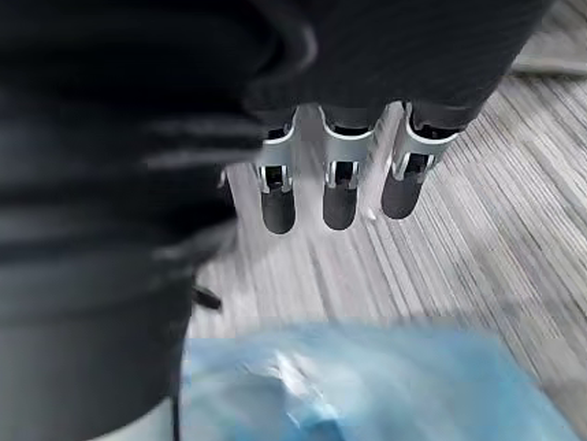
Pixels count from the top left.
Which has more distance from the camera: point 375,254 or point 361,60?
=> That's point 375,254.
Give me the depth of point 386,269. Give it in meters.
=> Close to 0.454 m.
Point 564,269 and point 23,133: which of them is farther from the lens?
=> That would be point 564,269.
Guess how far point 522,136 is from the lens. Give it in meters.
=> 0.444 m or so.
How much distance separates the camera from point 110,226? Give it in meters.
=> About 0.052 m.
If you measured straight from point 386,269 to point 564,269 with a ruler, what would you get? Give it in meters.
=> Around 0.170 m, point to point.
